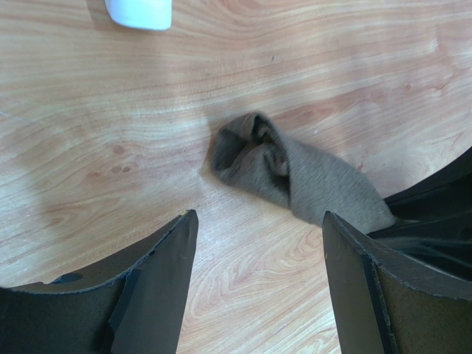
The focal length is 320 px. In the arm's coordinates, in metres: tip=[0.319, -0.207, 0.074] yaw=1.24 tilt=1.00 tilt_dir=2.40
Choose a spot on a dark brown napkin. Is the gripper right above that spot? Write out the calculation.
Dark brown napkin: at (264, 162)
Going straight down, the gripper lands at: (206, 209)
Offset right in the picture ≈ 0.030 m
Offset up in the picture ≈ 0.030 m
Picture right, in the arm's axes = (cos(yaw), sin(yaw)) = (cos(1.24), sin(1.24)) = (0.325, 0.946)
Picture up, in the arm's axes = (-sin(yaw), cos(yaw)) = (-0.946, 0.325)
Move = offset right · picture right + offset up · picture up = 0.030 · (0.325, 0.946) + 0.030 · (-0.946, 0.325) = (-0.019, 0.038) m
Target = tip + move = (0.319, -0.207) + (-0.019, 0.038) = (0.300, -0.169) m
Distance to move = √((-0.019)² + 0.038²) = 0.042 m
Lined up (within 0.02 m)? 0.042 ≥ 0.02, so no
